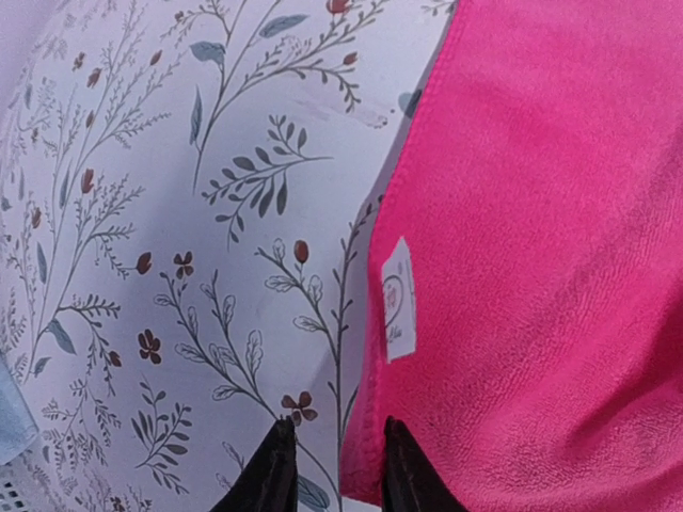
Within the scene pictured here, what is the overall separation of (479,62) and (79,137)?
22.4 centimetres

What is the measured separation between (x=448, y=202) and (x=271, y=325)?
0.248 ft

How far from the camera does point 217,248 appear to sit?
0.458ft

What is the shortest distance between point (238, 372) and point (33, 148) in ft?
0.810

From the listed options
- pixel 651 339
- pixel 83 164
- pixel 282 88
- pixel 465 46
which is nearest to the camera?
pixel 651 339

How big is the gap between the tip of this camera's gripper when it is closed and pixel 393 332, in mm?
37

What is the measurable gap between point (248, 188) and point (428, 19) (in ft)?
0.313

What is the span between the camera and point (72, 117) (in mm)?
188

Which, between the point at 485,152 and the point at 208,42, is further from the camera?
the point at 208,42

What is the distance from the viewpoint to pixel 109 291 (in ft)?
0.532

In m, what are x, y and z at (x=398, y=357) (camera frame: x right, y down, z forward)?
(0.019, 0.034, 0.112)

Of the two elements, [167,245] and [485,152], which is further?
[167,245]

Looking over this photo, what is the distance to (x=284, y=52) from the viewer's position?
135mm

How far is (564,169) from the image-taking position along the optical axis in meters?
0.097

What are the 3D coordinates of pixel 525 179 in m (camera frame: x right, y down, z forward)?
(0.058, -0.022, 0.101)

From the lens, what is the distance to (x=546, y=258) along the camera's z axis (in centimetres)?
9.8

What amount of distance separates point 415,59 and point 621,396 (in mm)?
135

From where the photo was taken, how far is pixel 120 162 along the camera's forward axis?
0.164 meters

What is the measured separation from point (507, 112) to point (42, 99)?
32.4 cm

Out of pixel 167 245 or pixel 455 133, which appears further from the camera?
pixel 167 245

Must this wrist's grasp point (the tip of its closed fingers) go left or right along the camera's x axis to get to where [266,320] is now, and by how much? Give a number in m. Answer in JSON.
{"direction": "left", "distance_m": 0.027}

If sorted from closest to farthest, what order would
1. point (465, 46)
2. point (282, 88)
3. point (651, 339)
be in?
point (651, 339), point (465, 46), point (282, 88)

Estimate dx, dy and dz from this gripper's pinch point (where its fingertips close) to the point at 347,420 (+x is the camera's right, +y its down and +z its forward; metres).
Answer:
(0.003, 0.008, 0.025)

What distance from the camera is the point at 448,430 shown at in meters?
0.105

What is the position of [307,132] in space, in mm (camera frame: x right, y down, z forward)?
(-11, -43, 129)

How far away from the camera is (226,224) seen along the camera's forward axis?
5.45 inches

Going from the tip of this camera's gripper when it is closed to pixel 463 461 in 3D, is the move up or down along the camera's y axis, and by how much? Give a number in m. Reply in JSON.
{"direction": "down", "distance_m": 0.018}
